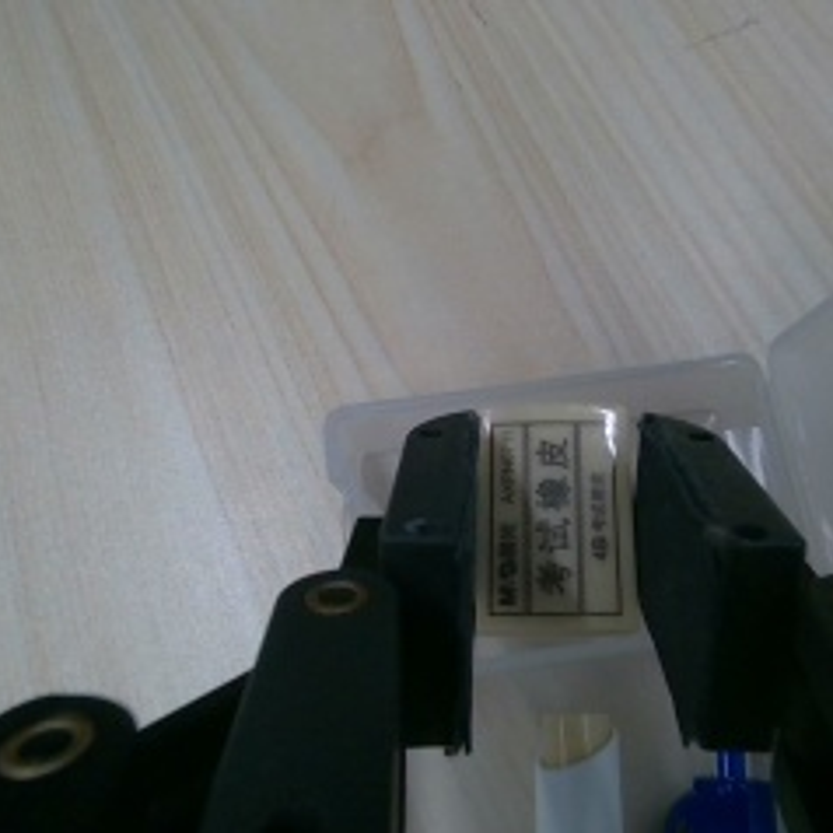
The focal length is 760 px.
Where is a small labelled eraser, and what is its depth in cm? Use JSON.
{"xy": [558, 568], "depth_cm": 9.2}
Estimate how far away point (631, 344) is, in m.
0.15
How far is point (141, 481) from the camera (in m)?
0.14
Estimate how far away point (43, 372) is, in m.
0.15
